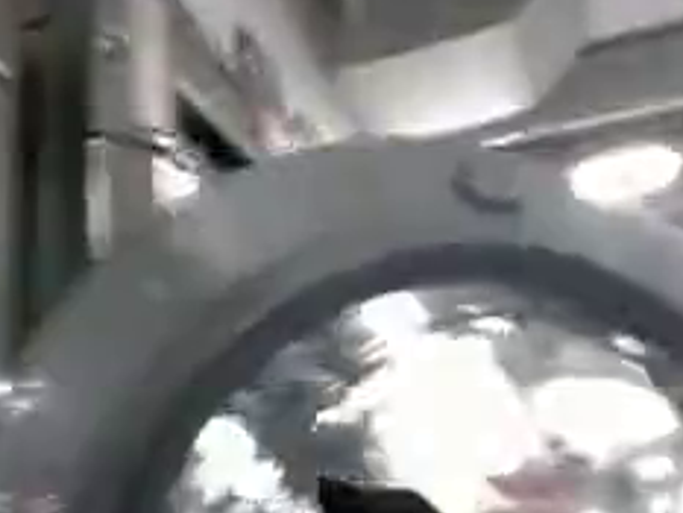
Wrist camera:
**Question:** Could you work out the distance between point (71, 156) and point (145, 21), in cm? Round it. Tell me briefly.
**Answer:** Straight line: 10 centimeters.

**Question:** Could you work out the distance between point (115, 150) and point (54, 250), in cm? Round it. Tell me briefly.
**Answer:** Straight line: 7 centimeters.

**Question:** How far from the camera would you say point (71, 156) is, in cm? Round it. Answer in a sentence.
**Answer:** The camera is 51 centimeters from point (71, 156).

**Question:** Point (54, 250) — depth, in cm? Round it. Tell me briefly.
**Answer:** About 50 centimeters.

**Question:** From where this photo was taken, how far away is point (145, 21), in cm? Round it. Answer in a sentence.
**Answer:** I'd say 56 centimeters.

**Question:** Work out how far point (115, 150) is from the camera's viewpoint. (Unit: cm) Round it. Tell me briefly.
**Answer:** Somewhere near 52 centimeters.

